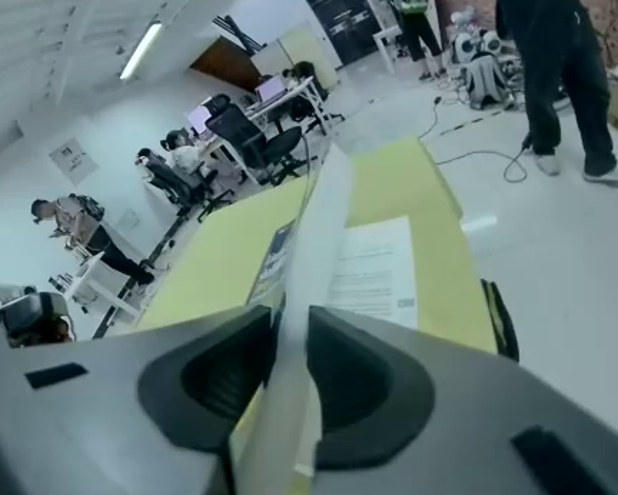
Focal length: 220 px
The depth at the spot at x=169, y=20 is 5.8 ft.
The depth at the spot at x=155, y=212 is 10.0 ft.
The depth at the spot at x=163, y=206 is 10.5 ft.
The depth at the spot at x=435, y=232 is 0.8 ft.
The depth at the spot at x=392, y=115 is 6.7 ft.
The depth at the spot at x=128, y=201 is 8.7 ft.
Seen from the camera, the spot at x=348, y=150 lies at a depth of 6.6 ft.
The spot at x=155, y=212 and the spot at x=163, y=206 sit about 0.7 ft from each other.
